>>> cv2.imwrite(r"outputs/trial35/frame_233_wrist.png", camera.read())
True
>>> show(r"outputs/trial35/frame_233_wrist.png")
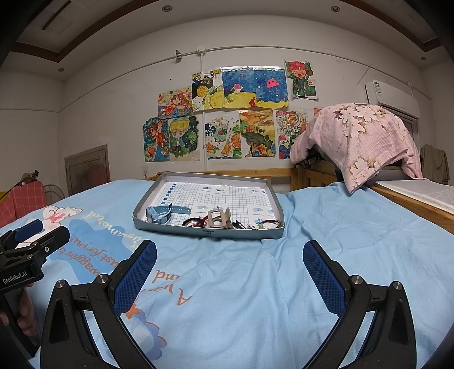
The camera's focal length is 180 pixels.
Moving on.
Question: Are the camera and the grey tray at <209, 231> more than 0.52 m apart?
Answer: No

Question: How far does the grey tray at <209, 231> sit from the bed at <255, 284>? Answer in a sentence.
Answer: distance from the bed at <255, 284> to the grey tray at <209, 231> is roughly 0.18 m

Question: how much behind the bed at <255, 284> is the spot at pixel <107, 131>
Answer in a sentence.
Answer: Along the optical axis, the spot at pixel <107, 131> lies beyond the bed at <255, 284> by 1.14 m.

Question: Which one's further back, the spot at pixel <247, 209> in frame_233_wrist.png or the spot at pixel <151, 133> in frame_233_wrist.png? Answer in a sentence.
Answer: Out of the spot at pixel <247, 209> in frame_233_wrist.png and the spot at pixel <151, 133> in frame_233_wrist.png, the one further from the camera is the spot at pixel <151, 133> in frame_233_wrist.png.

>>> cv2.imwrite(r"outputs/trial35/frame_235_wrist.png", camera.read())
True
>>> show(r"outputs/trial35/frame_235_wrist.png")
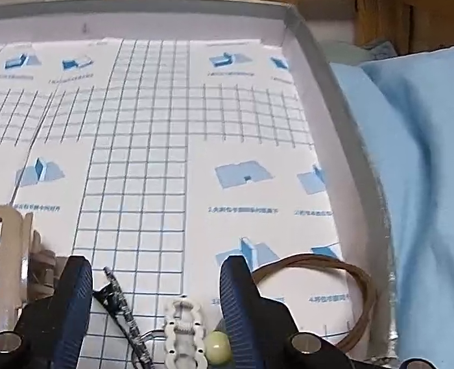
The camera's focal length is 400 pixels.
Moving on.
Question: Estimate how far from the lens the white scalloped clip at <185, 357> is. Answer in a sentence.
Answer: The z-distance from the camera to the white scalloped clip at <185, 357> is 0.12 m.

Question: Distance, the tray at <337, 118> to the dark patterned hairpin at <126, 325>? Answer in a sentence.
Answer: The actual distance between the tray at <337, 118> and the dark patterned hairpin at <126, 325> is close to 0.14 m.

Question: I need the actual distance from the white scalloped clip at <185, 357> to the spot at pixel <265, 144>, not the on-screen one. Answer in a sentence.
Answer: The distance separating the white scalloped clip at <185, 357> and the spot at pixel <265, 144> is roughly 0.13 m.

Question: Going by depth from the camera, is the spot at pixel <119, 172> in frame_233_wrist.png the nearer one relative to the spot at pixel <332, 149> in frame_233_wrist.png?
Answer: No

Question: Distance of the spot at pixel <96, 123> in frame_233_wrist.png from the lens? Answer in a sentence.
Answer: The depth of the spot at pixel <96, 123> in frame_233_wrist.png is 1.34 m.

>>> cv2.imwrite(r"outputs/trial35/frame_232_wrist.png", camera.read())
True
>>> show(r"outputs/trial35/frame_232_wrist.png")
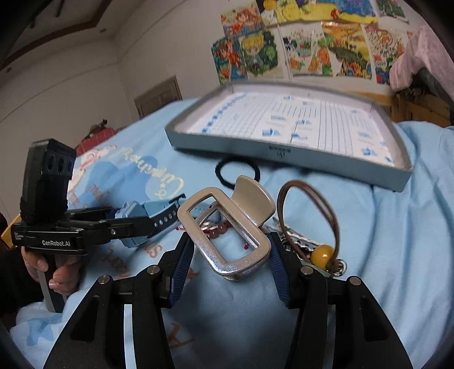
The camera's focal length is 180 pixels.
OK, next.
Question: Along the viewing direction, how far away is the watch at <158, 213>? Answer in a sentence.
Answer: The distance between the lens and the watch at <158, 213> is 0.15 m.

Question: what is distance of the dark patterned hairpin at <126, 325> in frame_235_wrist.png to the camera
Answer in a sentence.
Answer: From the lens, the dark patterned hairpin at <126, 325> in frame_235_wrist.png is about 0.14 m away.

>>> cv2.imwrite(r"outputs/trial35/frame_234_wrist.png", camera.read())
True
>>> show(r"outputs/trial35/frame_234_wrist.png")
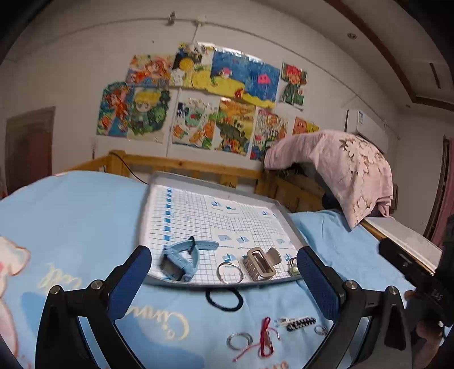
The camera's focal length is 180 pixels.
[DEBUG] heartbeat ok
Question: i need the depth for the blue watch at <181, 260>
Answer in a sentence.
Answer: Seen from the camera, the blue watch at <181, 260> lies at a depth of 0.21 m.

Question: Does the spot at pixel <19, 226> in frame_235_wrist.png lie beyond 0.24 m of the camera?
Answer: No

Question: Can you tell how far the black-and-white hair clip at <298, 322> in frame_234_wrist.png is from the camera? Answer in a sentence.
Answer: In camera coordinates, the black-and-white hair clip at <298, 322> in frame_234_wrist.png has a depth of 0.20 m.

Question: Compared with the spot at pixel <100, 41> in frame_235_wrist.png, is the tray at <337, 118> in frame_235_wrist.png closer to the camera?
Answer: Yes

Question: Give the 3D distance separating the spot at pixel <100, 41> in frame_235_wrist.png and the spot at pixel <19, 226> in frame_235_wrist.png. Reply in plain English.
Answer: Straight-line distance, the spot at pixel <100, 41> in frame_235_wrist.png to the spot at pixel <19, 226> in frame_235_wrist.png: 0.19 m.

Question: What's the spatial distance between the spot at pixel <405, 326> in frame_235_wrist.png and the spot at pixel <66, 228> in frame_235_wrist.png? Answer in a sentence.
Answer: The 3D distance between the spot at pixel <405, 326> in frame_235_wrist.png and the spot at pixel <66, 228> in frame_235_wrist.png comes to 0.15 m.

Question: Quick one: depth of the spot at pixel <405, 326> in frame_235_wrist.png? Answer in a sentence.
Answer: The camera depth at the spot at pixel <405, 326> in frame_235_wrist.png is 0.14 m.

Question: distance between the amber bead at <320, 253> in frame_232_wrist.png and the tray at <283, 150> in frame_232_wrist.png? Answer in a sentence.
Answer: The segment joining the amber bead at <320, 253> in frame_232_wrist.png and the tray at <283, 150> in frame_232_wrist.png has a length of 0.11 m.

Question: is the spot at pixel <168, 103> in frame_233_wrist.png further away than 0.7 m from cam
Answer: Yes

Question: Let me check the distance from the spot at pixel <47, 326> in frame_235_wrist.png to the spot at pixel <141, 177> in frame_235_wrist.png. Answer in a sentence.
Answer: Measured in 3D, the distance from the spot at pixel <47, 326> in frame_235_wrist.png to the spot at pixel <141, 177> in frame_235_wrist.png is 0.12 m.

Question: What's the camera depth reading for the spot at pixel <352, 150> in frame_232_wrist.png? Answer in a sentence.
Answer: Seen from the camera, the spot at pixel <352, 150> in frame_232_wrist.png lies at a depth of 0.19 m.

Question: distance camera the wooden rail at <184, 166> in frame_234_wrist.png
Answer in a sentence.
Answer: Measured from the camera, the wooden rail at <184, 166> in frame_234_wrist.png is 1.09 m away.

